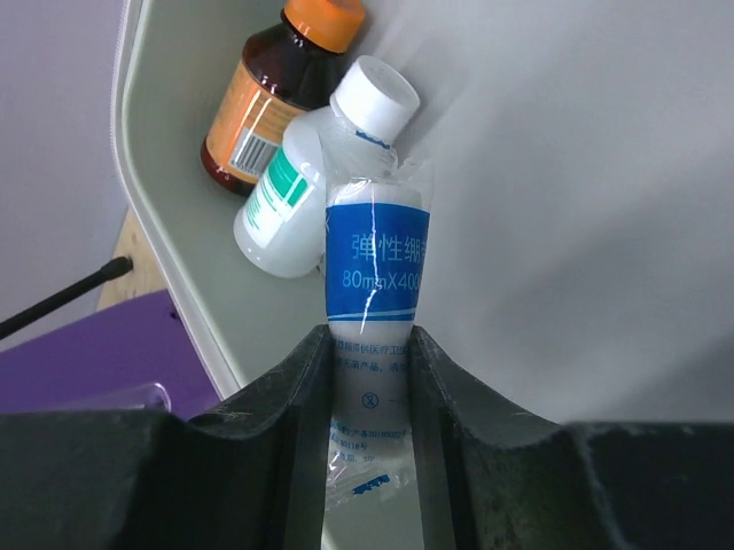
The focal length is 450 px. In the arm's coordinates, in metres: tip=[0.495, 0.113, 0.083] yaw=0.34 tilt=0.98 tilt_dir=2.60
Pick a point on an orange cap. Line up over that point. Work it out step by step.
Orange cap: pixel (329, 23)
Where the gripper would land: (468, 306)
Error right in the picture ~ -0.043 m
Error up in the picture ~ 0.112 m
Picture right, in the arm's axes = (cos(yaw), sin(yaw)) = (cos(0.34), sin(0.34)) = (0.943, 0.333)
Picture up, in the arm's axes = (-sin(yaw), cos(yaw)) = (-0.333, 0.943)
Move = error right * picture right + error up * picture up = -0.043 * (0.943, 0.333) + 0.112 * (-0.333, 0.943) = (-0.078, 0.091) m
New position = tip + move = (0.495, 0.113) + (-0.078, 0.091) = (0.417, 0.204) m
Length of the move = sqrt((-0.078)**2 + 0.091**2) = 0.120 m
Already lined up (within 0.02 m)? 0.120 >= 0.02, so no
